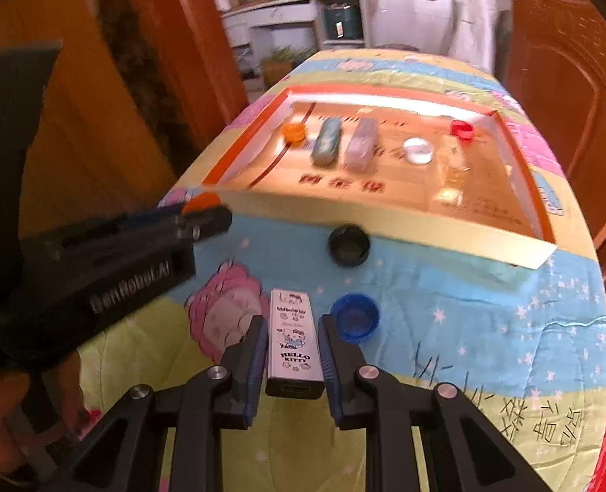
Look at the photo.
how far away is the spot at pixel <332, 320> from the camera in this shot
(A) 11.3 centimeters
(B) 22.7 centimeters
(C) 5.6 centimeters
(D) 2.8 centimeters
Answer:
A
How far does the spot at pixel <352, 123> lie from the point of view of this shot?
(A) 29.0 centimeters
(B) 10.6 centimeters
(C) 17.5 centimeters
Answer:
A
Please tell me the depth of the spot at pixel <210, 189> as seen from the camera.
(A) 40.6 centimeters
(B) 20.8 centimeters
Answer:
B
